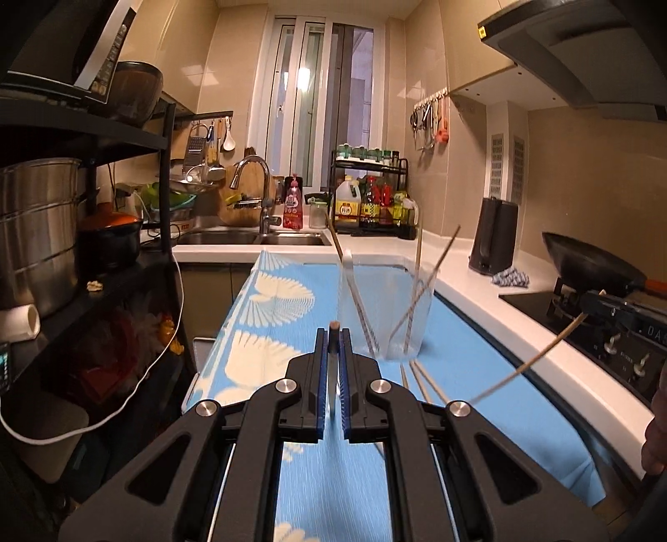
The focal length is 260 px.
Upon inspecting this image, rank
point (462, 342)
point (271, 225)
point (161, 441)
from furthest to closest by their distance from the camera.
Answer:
point (271, 225) > point (462, 342) > point (161, 441)

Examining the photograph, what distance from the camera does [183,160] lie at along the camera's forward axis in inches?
44.63

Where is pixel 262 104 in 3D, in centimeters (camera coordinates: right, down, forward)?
(-42.0, -97.4, 123.3)

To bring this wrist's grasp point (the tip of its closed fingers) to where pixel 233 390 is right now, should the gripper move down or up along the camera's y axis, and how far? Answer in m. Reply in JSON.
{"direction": "down", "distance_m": 0.119}

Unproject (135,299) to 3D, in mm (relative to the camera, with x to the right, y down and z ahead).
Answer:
(-698, 99, 699)

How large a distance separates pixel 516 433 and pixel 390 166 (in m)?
1.287

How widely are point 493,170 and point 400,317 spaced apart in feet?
3.122

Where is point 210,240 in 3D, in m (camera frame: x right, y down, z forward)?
(-0.621, -0.152, 1.177)

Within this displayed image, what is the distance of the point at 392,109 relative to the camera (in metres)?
1.256

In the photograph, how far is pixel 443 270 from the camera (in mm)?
729

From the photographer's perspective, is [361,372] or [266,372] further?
[266,372]

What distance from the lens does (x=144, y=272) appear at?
1.866 feet

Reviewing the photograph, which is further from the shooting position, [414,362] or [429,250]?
[429,250]

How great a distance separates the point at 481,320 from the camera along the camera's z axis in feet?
1.543

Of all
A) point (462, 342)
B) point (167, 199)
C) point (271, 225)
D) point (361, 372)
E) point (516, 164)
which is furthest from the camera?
point (271, 225)

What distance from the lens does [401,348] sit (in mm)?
392

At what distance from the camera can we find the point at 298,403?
0.233 ft

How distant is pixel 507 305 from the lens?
48.9cm

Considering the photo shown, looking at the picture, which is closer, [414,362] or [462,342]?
[414,362]

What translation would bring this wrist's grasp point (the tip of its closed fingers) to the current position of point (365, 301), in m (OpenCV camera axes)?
(0.045, 0.007, 0.224)

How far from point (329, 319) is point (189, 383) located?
73.3cm

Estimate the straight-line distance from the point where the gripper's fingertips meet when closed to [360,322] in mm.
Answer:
244

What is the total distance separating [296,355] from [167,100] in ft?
4.010

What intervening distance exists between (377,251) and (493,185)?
619 mm

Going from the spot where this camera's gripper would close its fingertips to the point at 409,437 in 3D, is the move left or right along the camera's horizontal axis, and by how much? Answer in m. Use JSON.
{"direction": "right", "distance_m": 0.019}

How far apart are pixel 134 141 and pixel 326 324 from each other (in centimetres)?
64.5

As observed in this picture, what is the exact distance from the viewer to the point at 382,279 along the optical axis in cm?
34.5
